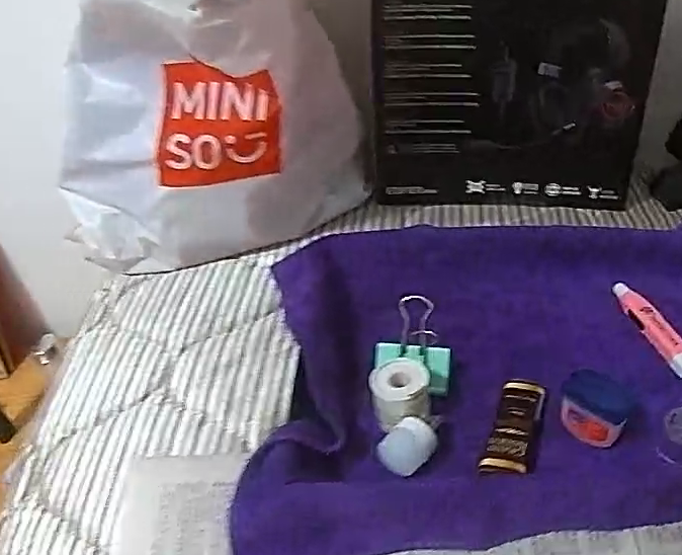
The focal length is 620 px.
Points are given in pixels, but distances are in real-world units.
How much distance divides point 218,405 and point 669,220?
0.389 meters

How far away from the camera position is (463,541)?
0.863 ft

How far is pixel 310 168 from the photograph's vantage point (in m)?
0.455

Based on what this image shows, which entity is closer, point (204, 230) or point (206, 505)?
point (206, 505)

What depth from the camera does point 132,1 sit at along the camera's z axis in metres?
0.335

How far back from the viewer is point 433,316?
396 millimetres

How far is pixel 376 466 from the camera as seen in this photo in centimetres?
30.7

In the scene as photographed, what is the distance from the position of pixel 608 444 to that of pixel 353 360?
0.156 metres

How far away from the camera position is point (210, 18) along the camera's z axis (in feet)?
1.100

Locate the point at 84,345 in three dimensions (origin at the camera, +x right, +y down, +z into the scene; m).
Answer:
(-0.194, 0.038, 0.441)

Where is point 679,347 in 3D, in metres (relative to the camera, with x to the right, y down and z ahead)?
(0.201, 0.035, 0.332)

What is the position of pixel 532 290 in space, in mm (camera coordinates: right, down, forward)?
(128, 6, 406)

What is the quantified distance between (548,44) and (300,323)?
0.267 meters

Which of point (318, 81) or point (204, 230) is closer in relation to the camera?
point (318, 81)

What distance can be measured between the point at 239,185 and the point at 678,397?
0.318 m

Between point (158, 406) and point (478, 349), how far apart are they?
0.666 ft

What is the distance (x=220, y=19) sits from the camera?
33.8cm

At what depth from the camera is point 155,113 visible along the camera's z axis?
41.2 cm

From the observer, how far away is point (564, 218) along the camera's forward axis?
1.602ft

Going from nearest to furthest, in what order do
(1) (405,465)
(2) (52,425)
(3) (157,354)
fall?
(1) (405,465) < (2) (52,425) < (3) (157,354)

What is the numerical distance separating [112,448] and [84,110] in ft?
0.777

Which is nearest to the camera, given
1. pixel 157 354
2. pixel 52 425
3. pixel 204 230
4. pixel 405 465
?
pixel 405 465

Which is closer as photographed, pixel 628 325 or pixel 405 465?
pixel 405 465
